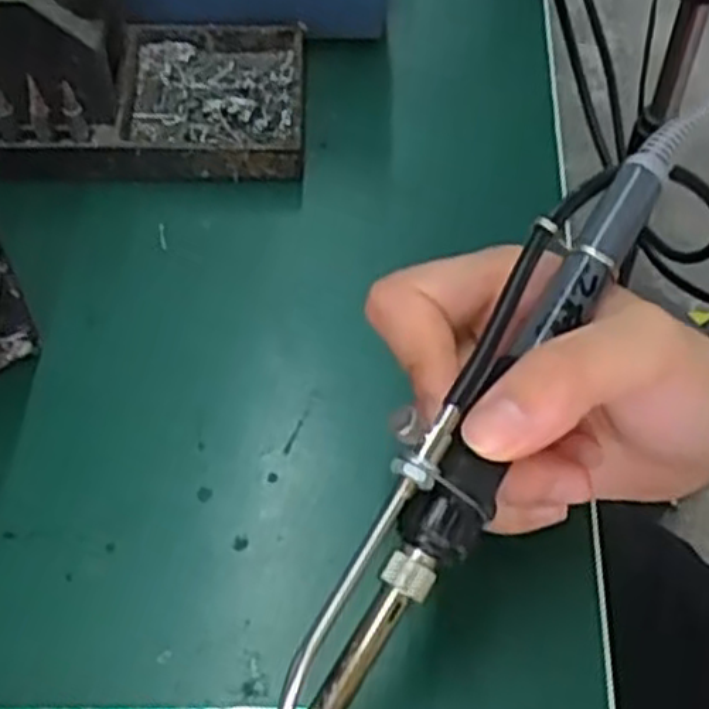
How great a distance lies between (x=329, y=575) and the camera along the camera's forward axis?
29.0cm

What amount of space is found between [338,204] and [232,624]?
0.562ft

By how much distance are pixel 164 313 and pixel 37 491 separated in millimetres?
77

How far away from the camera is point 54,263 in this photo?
35.5 cm

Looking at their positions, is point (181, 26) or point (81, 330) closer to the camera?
point (81, 330)

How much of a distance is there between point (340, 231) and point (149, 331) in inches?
3.24

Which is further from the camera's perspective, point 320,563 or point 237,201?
point 237,201

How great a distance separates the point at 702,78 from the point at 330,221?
1377 mm

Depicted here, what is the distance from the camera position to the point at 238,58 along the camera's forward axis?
41.7cm

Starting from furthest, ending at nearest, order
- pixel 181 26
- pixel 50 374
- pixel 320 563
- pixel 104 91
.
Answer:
pixel 181 26 → pixel 104 91 → pixel 50 374 → pixel 320 563

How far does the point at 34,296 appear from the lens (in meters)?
0.344

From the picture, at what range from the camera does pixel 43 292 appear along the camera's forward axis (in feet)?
1.138

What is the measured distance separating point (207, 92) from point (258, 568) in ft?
0.677

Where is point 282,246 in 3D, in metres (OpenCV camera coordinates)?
(-0.027, -0.040, 0.367)

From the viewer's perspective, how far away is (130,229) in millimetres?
368

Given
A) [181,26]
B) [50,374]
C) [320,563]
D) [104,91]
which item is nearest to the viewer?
[320,563]

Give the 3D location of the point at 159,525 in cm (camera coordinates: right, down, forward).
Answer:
(-5.9, 5.2, 29.9)

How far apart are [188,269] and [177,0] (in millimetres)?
123

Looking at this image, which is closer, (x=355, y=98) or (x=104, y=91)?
(x=104, y=91)

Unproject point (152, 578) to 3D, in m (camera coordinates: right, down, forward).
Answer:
(-0.059, 0.065, 0.288)

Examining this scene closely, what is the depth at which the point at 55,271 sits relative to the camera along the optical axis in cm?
35.3

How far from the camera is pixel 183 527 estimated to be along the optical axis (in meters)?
0.299

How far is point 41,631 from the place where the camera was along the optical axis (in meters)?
0.277
